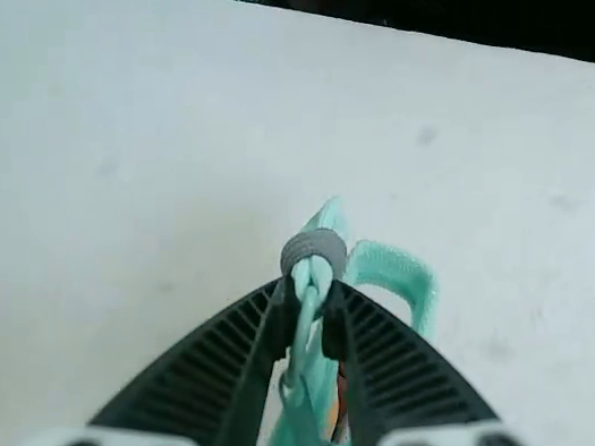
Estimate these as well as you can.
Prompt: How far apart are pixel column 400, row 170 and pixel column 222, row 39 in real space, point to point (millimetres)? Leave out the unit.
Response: 224

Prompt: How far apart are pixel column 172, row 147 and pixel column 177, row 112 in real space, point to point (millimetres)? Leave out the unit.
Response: 37

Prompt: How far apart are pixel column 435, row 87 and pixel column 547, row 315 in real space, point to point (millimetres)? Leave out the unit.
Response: 204

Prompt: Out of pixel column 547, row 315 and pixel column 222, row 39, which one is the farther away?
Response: pixel column 222, row 39

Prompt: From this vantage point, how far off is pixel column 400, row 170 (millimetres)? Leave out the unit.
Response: 393

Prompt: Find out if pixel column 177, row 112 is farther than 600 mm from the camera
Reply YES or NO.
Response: NO

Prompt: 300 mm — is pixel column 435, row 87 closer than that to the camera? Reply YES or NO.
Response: NO

